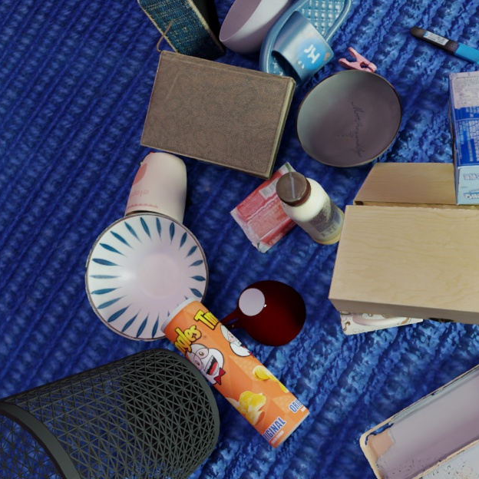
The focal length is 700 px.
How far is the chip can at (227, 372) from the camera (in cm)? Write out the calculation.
Edge pixels: (173, 311), (293, 431)
Actual span parallel to the image plane ≈ 21.7 cm
Span in pixels = √((293 - 173)² + (431 - 311)²) = 170 px
Depth = focal length · actual span / span in pixels = 700 · 21.7 / 170 = 89.4 cm
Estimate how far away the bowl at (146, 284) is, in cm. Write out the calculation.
Edge pixels: (146, 212), (146, 340)
Actual span parallel to the image plane ≈ 18.3 cm
Span in pixels = 340 - 212 = 128 px
Depth = focal length · actual span / span in pixels = 700 · 18.3 / 128 = 100.1 cm
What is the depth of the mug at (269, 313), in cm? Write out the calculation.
Edge pixels: (238, 297), (303, 327)
Actual span parallel to the image plane ≈ 9.3 cm
Span in pixels = √((303 - 238)² + (327 - 297)²) = 72 px
Depth = focal length · actual span / span in pixels = 700 · 9.3 / 72 = 90.4 cm
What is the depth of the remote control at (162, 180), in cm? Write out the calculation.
Edge pixels: (162, 152), (162, 216)
Actual span parallel to the image plane ≈ 10.0 cm
Span in pixels = 216 - 152 = 64 px
Depth = focal length · actual span / span in pixels = 700 · 10.0 / 64 = 109.4 cm
